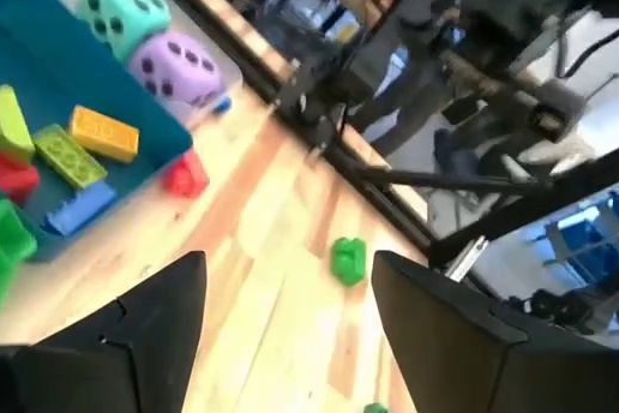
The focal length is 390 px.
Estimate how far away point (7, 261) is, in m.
0.230
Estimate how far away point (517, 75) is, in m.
0.320
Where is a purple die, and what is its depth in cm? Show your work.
Pixel: (170, 65)
Opposite edges: (148, 40), (207, 102)
Span in the image = √((207 − 148)² + (102 − 40)²) = 86 px
Real span ≈ 8.9 cm
Distance = focal length × real span / span in the image = 390 × 8.9 / 86 = 40.4 cm
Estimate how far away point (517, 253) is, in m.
3.604
